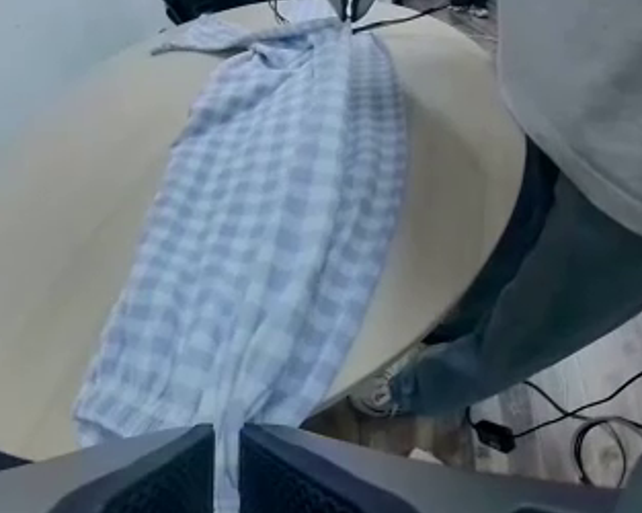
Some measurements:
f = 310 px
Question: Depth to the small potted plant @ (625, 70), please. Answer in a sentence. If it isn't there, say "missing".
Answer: missing

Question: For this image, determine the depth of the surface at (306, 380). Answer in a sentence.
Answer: From the look of it, the surface at (306, 380) is 6.1 inches from the camera.

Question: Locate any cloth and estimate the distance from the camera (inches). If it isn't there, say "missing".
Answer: (286, 183), 8.7 inches

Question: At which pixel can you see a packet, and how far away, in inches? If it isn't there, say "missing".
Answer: missing

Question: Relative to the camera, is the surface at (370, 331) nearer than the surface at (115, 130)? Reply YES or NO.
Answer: YES

